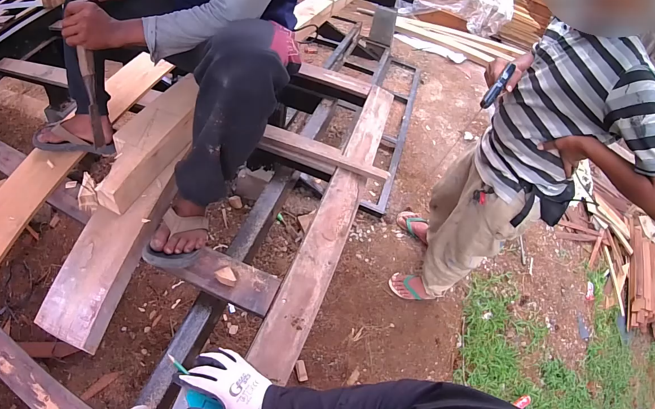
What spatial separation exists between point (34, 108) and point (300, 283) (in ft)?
9.86

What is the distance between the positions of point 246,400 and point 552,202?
89.8cm

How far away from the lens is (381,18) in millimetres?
2766

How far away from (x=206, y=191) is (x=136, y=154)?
177 millimetres

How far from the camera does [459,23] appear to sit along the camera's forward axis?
427.7 cm

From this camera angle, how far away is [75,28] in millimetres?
455

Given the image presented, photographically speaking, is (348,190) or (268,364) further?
(348,190)

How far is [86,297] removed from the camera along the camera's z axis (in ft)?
1.64

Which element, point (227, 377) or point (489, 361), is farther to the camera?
point (489, 361)

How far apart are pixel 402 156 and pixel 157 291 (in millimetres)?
1641

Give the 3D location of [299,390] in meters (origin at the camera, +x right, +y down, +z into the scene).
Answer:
(-0.033, 0.265, 0.443)

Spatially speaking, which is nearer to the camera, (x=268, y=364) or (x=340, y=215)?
(x=268, y=364)

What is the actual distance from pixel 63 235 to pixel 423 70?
3157 millimetres

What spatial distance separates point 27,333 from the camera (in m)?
1.09

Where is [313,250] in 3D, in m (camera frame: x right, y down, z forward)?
(-0.029, 0.100, 0.763)

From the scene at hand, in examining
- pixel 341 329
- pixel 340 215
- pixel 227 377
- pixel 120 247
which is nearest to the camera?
pixel 227 377

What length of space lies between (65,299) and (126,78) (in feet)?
2.93

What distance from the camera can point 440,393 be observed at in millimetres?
342

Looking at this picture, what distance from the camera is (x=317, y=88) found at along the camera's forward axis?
52.40 inches

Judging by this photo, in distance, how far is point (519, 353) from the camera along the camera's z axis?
1526 millimetres

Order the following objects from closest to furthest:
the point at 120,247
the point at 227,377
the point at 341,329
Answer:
1. the point at 227,377
2. the point at 120,247
3. the point at 341,329

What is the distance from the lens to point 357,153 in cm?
100.2

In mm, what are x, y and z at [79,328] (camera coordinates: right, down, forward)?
(-426, 217, 463)
